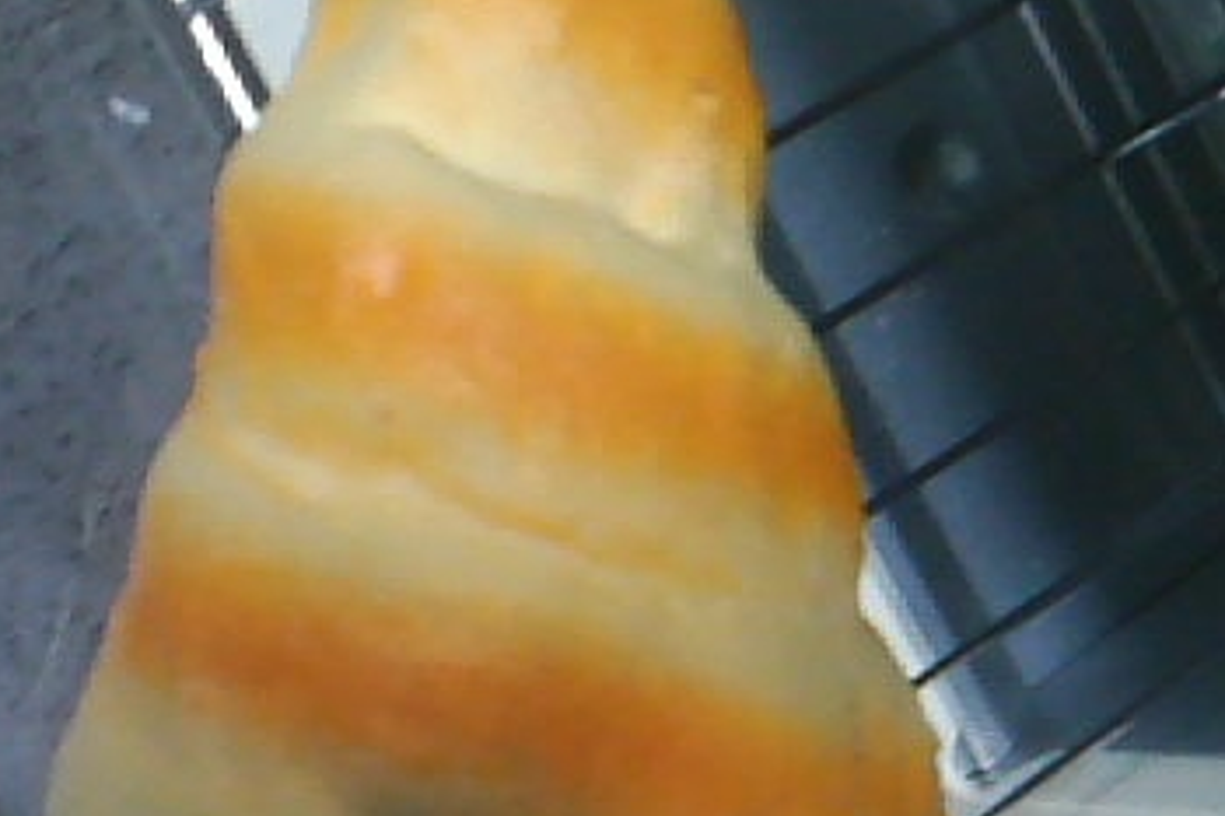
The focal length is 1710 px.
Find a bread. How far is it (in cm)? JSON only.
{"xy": [488, 688], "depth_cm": 11.2}
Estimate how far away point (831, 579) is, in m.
0.128
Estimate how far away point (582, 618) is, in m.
0.114
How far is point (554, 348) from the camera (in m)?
0.118
